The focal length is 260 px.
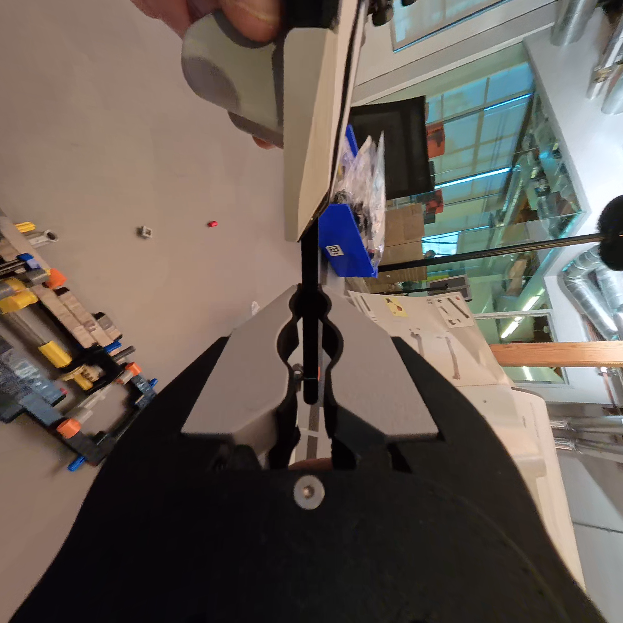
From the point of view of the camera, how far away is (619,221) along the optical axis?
1.407 m

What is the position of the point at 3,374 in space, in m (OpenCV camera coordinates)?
(-0.158, 0.032, 0.134)

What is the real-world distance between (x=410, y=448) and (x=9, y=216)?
0.757 ft

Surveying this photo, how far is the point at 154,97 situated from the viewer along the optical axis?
0.791 feet

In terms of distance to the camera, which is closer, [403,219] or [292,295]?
[292,295]

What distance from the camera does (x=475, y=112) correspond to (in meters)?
4.524

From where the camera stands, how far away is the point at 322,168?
0.323ft

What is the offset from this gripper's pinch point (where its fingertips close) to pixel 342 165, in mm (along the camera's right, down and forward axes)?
(65, -291, 396)

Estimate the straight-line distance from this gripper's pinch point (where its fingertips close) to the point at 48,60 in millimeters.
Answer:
229

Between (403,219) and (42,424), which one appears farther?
(403,219)

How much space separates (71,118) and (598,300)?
167.23 inches

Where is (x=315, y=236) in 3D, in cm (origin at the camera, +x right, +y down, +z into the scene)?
(0.2, -3.5, 12.1)

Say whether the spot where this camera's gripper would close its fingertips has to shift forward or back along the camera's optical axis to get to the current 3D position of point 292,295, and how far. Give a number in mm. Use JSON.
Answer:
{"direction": "back", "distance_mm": 34}

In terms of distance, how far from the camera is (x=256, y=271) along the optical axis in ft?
1.207

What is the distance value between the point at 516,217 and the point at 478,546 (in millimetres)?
6508

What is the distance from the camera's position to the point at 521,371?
350.6 centimetres

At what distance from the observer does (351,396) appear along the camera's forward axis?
0.240ft

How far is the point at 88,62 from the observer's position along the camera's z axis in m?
0.193

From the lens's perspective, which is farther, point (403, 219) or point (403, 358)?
point (403, 219)

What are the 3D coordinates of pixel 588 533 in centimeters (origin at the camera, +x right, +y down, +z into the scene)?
(326.2, 260.9, 307.5)

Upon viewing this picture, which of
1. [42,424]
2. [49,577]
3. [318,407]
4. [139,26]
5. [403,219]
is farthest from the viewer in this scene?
[403,219]

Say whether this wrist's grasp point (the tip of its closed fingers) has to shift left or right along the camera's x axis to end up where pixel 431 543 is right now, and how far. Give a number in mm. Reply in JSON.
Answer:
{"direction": "right", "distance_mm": 19}

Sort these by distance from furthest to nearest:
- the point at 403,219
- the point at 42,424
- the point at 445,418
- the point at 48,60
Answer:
the point at 403,219 > the point at 48,60 > the point at 42,424 > the point at 445,418

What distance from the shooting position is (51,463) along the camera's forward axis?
157 mm

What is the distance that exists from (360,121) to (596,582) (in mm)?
5191

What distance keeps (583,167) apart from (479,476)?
13.796 ft

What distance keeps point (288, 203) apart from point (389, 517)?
0.101 metres
